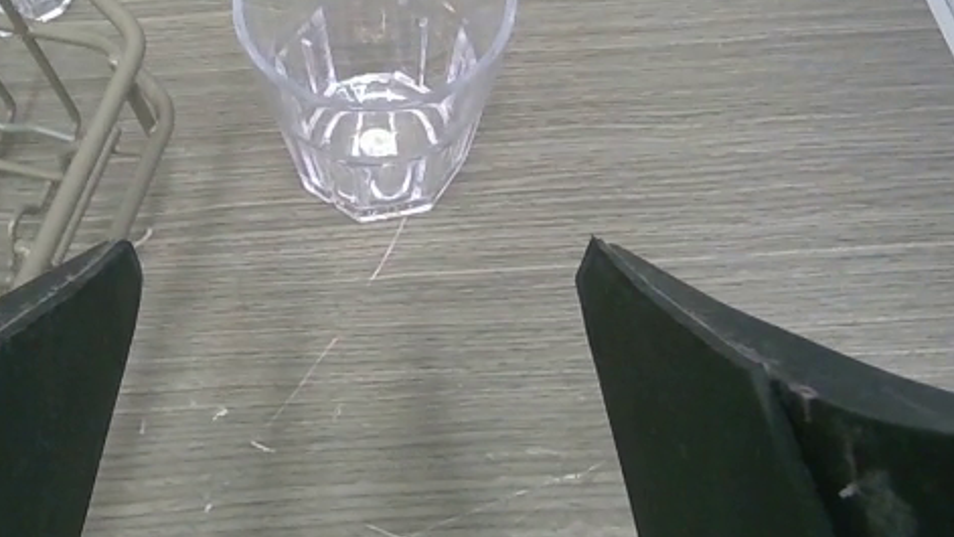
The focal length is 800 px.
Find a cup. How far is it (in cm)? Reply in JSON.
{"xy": [375, 3], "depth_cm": 29.4}
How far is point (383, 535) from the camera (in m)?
0.242
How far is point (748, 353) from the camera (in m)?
0.090
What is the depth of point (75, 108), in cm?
30.9
